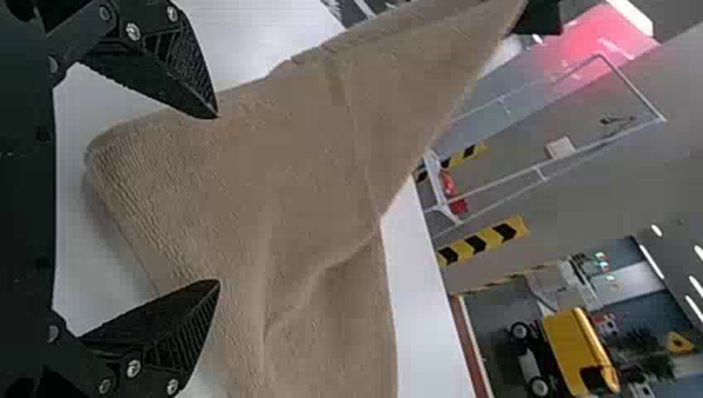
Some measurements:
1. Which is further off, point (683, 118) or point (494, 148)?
point (494, 148)
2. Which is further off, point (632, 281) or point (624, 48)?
point (632, 281)
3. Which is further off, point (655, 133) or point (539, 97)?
point (539, 97)
